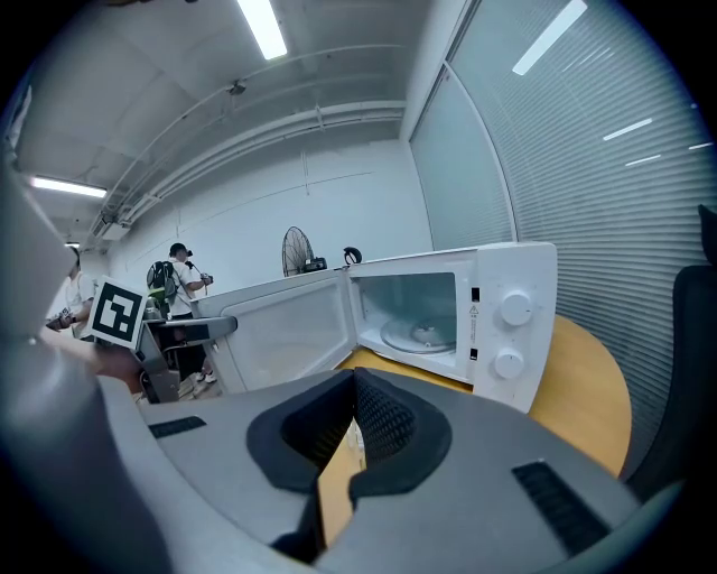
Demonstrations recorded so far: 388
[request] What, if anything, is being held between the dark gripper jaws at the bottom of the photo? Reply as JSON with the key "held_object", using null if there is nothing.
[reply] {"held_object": null}
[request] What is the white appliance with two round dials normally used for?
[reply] Heating food
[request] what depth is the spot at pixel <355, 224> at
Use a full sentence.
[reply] Looking through the camera, the spot at pixel <355, 224> is about 2.02 metres away.
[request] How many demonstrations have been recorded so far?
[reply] 388 demonstrations
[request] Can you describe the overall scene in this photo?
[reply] A white microwave with its door open stands on a yellowish round-edged table in a bright indoor room. A black fan is visible behind it, and a person with a backpack and a dark cap stands off to the left. There are pipes along the ceiling and upper wall, and large panels with horizontal blinds on the right.
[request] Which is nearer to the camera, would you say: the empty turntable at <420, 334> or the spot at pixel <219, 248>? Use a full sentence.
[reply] For the empty turntable at <420, 334> versus the spot at pixel <219, 248>, closer to the camera is the empty turntable at <420, 334>.
